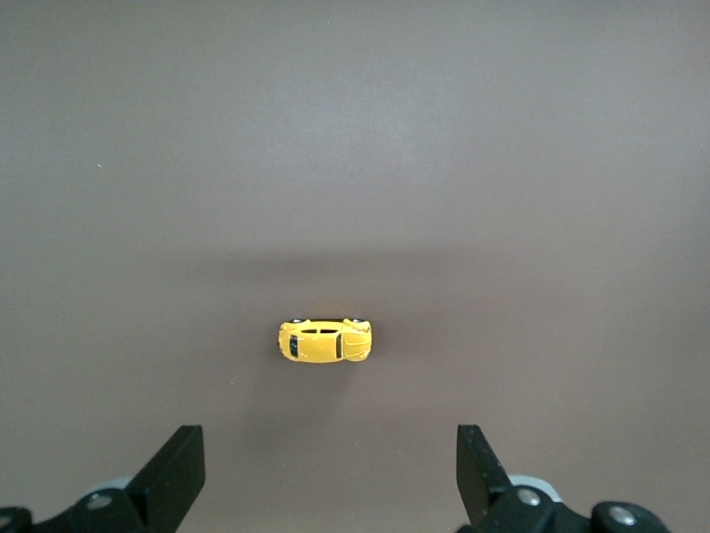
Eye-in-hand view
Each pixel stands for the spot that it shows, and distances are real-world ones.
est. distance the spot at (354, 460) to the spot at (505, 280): 11.4 inches
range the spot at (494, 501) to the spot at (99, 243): 19.6 inches
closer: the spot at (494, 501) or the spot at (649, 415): The spot at (494, 501)
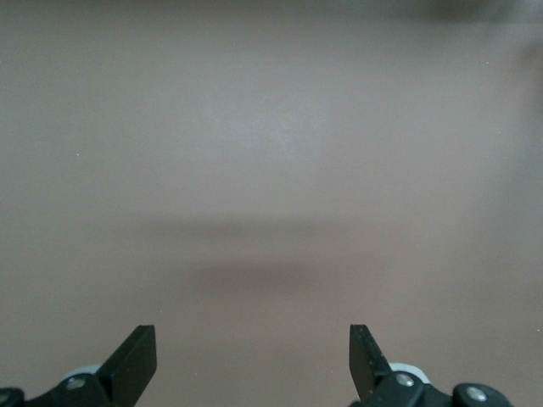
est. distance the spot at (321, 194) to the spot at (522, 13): 16.9 inches
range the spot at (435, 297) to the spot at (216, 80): 20.3 inches
